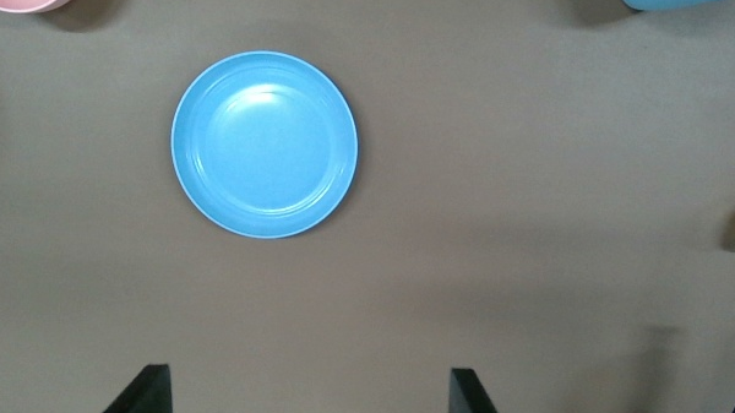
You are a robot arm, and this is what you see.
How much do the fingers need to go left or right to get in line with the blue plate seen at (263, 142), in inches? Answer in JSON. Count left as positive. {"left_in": 3.0}
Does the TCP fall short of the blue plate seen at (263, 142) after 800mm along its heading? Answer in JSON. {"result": false}
